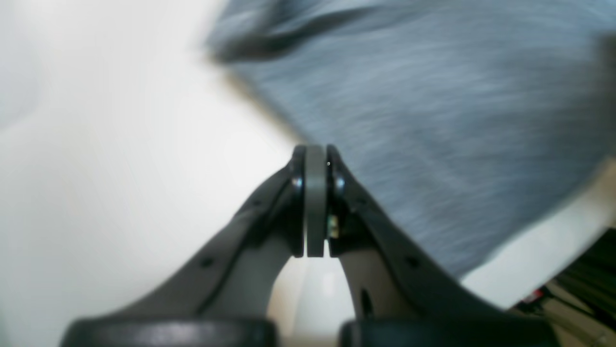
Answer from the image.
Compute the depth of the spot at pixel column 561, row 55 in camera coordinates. Approximately 159 mm.
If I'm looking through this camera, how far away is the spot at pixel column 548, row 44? Approximately 160 mm.
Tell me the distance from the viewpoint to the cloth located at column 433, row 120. That's 175 mm.
